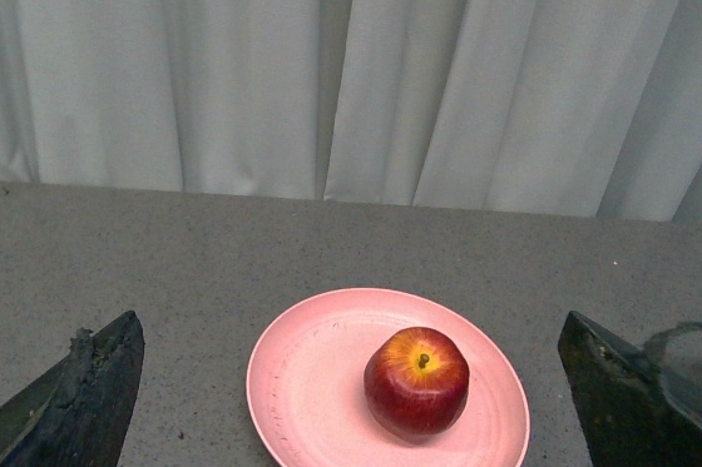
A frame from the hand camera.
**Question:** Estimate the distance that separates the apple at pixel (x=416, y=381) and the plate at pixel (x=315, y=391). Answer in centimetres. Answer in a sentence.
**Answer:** Taking depth into account, the apple at pixel (x=416, y=381) and the plate at pixel (x=315, y=391) are 10.2 centimetres apart.

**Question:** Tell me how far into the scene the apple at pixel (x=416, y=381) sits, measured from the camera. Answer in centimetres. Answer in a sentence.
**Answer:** Measured from the camera, the apple at pixel (x=416, y=381) is 35.7 centimetres away.

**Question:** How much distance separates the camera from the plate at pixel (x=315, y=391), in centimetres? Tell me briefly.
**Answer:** The plate at pixel (x=315, y=391) sits 42.5 centimetres from the camera.

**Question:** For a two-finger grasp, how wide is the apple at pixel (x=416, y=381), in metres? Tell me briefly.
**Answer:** In reality, the apple at pixel (x=416, y=381) is 0.080 metres wide.

